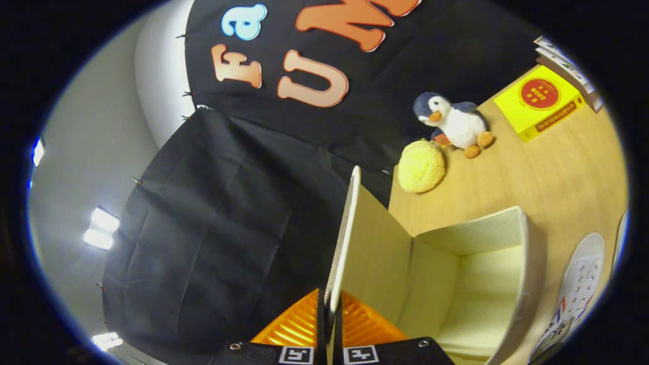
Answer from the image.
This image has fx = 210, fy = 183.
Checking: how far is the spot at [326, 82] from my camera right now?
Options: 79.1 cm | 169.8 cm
79.1 cm
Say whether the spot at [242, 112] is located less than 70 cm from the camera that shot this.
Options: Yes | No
No
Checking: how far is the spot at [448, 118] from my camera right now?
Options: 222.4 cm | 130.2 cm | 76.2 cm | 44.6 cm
44.6 cm
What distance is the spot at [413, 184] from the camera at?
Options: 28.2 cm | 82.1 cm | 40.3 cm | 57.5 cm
57.5 cm
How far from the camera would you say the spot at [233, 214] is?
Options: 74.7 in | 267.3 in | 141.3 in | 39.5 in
39.5 in
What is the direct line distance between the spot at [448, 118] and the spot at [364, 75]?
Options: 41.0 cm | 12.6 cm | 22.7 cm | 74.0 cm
41.0 cm
